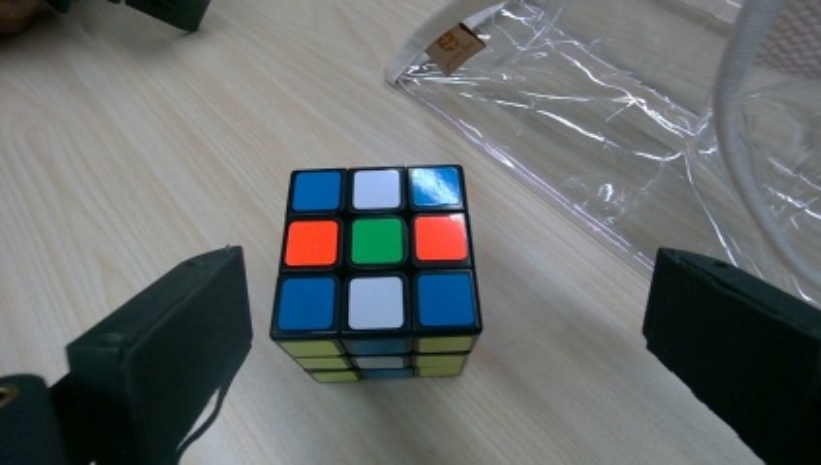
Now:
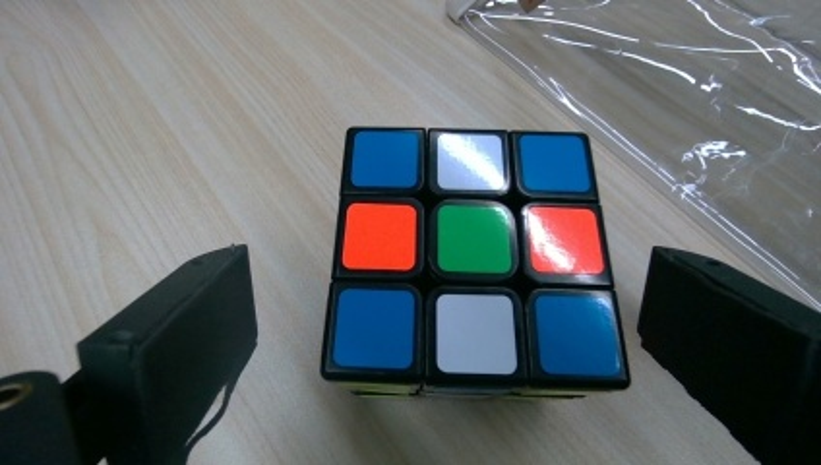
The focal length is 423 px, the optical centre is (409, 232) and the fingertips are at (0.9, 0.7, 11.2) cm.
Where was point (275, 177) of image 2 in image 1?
[248, 215]
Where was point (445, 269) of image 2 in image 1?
[356, 262]
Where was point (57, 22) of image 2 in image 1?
[68, 102]
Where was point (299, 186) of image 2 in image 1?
[266, 222]
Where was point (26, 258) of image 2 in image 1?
[43, 291]
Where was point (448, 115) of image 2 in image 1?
[386, 158]
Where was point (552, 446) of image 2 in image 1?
[470, 411]
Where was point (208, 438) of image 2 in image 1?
[199, 441]
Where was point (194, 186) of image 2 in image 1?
[181, 226]
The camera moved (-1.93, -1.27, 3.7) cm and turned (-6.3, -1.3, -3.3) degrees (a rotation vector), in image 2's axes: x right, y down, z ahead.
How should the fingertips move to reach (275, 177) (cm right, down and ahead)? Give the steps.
Match in image 1: (248, 215)
Lens distortion: small
With the camera's turn undone = (248, 215) rotated by (6.3, 1.3, 3.3) degrees = (260, 159)
Parallax in y = 159 - 177 = -18 px
Pixels from centre = 159 - 232 = -73 px
Depth = (focal length * move down - pixels from centre * move ahead) / parallax = (423 * (-1.27) - (-73) * 3.7) / (-18) = (-537.21 - (-270.1)) / (-18) = -267.11 / (-18) = 14.8 cm
Right of the camera = (x - centre x) * depth / focal length = (275 - 409) * 14.8 / 423 = -4.7 cm
Down from the camera = (y - centre y) * depth / focal length = (177 - 232) * 14.8 / 423 = -1.9 cm
From the fingertips = (right, down, depth) - fingertips = (-4.7, -1.9, 14.8) - (0.9, 0.7, 11.2) = (-5.6, -2.6, 3.6) cm
Would closing now pinch that exact spot? no
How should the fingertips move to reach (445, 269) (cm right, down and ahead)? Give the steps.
Match in image 1: (356, 262)
Lens distortion: small
With the camera's turn undone = (356, 262) rotated by (6.3, 1.3, 3.3) degrees = (365, 213)
Parallax in x = 365 - 445 = -80 px
Pixels from centre = 365 - 409 = -44 px
Depth = (focal length * move right - pixels from centre * move ahead) / parallax = (423 * (-1.93) - (-44) * 3.7) / (-80) = (-816.39 - (-162.8)) / (-80) = -653.59 / (-80) = 8.2 cm
Right of the camera = (x - centre x) * depth / focal length = (445 - 409) * 8.2 / 423 = 0.7 cm
Down from the camera = (y - centre y) * depth / focal length = (269 - 232) * 8.2 / 423 = 0.7 cm
From the fingertips = (right, down, depth) - fingertips = (0.7, 0.7, 8.2) - (0.9, 0.7, 11.2) = (-0.2, 0.0, -3.0) cm
Would closing now pinch that exact spot? maybe
